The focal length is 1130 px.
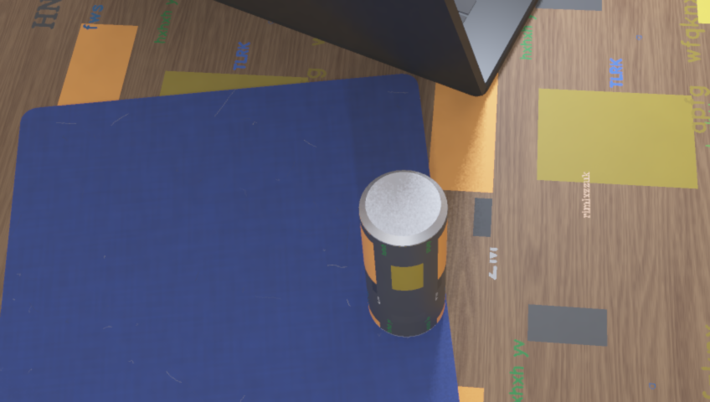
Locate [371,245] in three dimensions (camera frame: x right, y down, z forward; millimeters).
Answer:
(10, 27, 679)

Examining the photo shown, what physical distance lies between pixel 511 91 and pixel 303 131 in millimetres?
165

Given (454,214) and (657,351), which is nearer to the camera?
(657,351)

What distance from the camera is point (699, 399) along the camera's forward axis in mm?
738

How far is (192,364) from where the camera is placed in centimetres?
77.0

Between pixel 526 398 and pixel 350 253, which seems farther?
pixel 350 253

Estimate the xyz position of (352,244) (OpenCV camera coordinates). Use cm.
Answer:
(-0.2, 3.2, 81.2)

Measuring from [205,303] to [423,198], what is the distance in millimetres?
204

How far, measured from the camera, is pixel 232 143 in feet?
2.839

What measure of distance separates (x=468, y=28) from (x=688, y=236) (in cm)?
23.9

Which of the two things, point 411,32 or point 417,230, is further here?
point 411,32

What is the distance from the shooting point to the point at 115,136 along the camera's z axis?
0.875 metres

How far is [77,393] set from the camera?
0.763 metres

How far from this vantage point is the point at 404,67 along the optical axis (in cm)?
88.7

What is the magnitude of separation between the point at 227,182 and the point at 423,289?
206 millimetres

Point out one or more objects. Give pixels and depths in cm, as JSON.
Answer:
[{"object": "can", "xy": [404, 251], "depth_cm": 66.7}]

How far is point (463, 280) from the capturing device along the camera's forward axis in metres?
0.794

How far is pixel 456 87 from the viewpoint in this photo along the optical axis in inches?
34.52
